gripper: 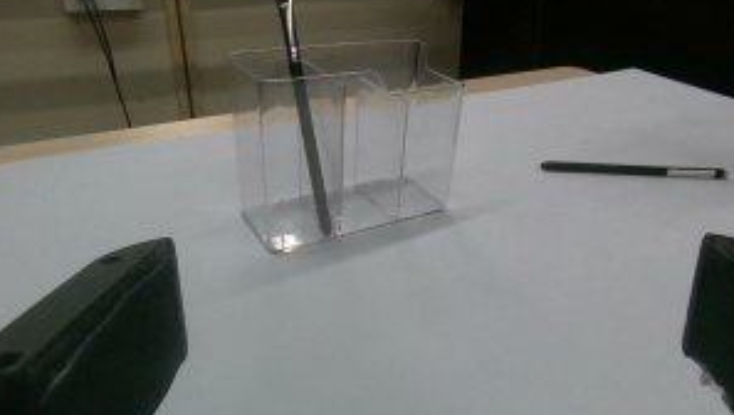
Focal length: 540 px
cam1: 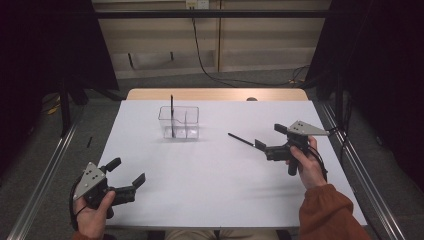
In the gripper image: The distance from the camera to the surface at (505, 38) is 60.5 inches.
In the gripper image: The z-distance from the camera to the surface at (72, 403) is 2.5 inches.
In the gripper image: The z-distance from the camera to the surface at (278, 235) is 12.0 inches.
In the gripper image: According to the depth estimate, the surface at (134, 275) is 3.2 inches from the camera.
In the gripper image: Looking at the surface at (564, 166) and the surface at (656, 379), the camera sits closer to the surface at (656, 379).
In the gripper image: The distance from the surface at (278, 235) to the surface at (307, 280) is 1.3 inches.
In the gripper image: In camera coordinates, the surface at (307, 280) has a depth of 11.4 inches.
